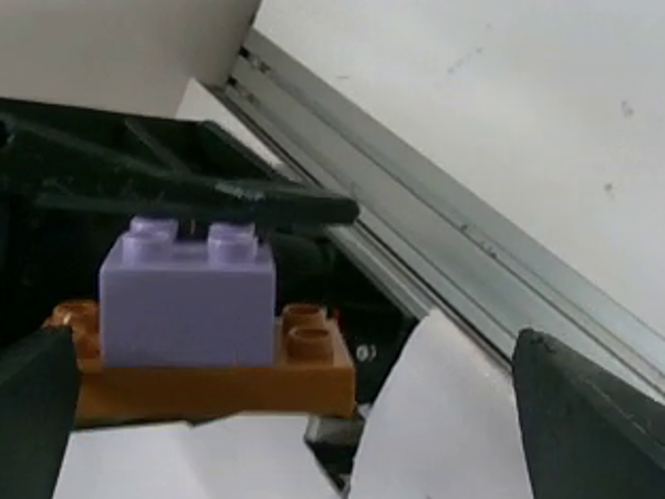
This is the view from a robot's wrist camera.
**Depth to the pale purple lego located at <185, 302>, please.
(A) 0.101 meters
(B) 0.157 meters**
(B) 0.157 meters

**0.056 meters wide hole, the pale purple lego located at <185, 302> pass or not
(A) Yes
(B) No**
(A) Yes

